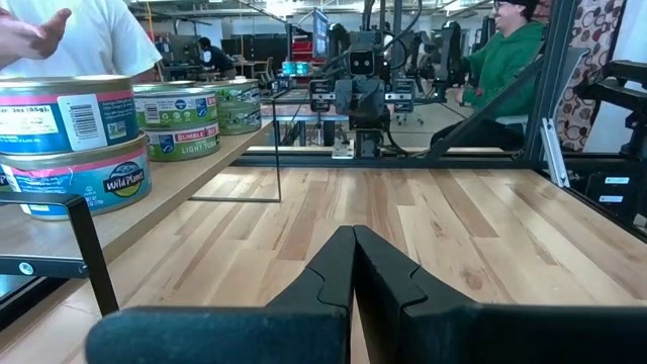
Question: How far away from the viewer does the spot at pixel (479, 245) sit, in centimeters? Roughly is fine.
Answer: 44 cm

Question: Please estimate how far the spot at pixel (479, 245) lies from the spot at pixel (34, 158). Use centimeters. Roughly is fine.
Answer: 46 cm

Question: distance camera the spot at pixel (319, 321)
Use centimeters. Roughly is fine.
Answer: 3 cm

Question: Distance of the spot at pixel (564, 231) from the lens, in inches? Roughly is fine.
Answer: 18 in

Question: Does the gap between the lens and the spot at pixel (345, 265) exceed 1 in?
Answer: yes

